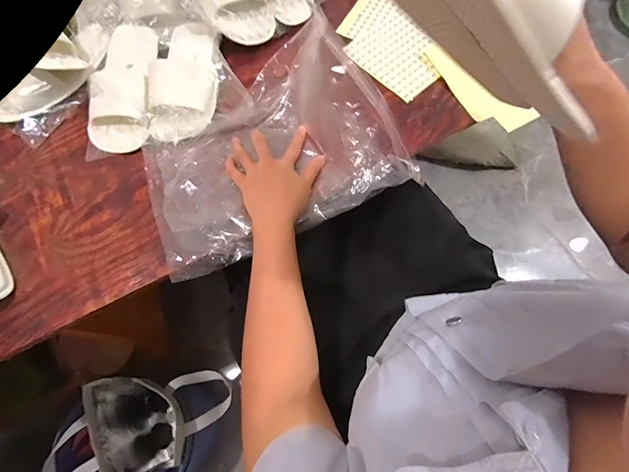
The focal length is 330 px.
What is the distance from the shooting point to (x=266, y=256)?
40.4 centimetres

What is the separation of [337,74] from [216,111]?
7.11 inches

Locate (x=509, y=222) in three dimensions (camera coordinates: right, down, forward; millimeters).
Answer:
(743, -50, 1246)

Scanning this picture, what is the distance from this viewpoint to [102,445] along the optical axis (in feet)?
2.21

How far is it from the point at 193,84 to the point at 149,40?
15.3cm

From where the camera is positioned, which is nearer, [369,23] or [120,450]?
[369,23]

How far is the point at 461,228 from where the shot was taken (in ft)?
1.93

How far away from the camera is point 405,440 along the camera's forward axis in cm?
21.3

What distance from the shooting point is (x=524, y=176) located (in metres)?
1.27

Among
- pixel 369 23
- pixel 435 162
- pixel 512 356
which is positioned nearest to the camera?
pixel 512 356

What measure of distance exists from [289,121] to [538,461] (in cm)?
49.1

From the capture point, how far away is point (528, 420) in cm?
16.1

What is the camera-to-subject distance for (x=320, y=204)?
0.47 meters

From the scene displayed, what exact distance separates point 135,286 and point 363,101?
1.266 ft

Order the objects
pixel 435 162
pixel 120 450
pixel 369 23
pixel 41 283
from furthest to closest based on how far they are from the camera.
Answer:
pixel 435 162 > pixel 120 450 > pixel 369 23 > pixel 41 283

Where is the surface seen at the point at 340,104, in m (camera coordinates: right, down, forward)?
(0.036, -0.180, 0.450)

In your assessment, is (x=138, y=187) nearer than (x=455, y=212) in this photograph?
Yes

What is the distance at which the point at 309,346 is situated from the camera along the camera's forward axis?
1.249 ft

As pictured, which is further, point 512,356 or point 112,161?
point 112,161

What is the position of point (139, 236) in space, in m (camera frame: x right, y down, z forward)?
(-0.241, 0.000, 0.452)

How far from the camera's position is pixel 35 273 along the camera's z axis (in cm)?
43.3

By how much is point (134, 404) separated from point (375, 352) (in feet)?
2.65

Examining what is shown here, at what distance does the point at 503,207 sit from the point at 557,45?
120.6 centimetres
